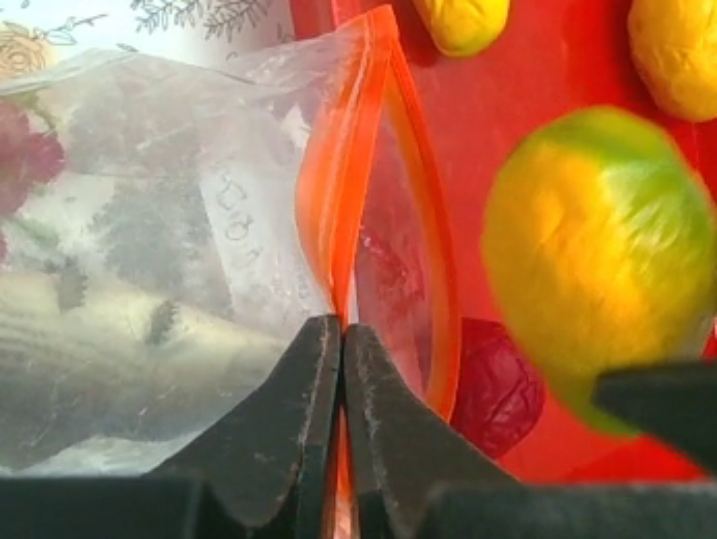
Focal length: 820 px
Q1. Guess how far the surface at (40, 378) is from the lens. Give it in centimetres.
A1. 29.5cm

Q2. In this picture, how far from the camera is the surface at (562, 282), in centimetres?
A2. 20.9cm

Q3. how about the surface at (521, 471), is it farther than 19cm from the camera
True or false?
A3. true

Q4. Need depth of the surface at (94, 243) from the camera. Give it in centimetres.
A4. 31.0cm

